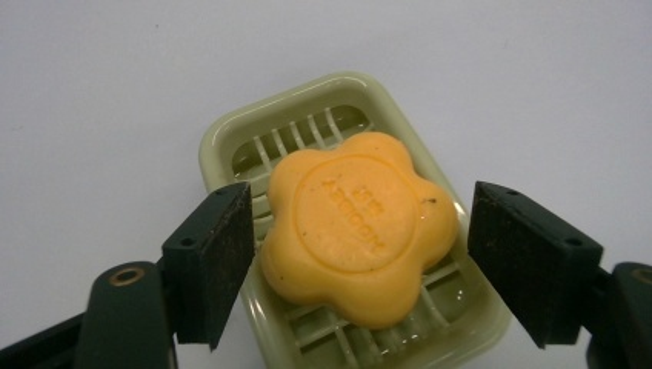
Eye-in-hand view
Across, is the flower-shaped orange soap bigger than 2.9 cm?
Yes
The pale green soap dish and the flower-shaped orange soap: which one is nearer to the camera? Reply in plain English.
Looks like the flower-shaped orange soap.
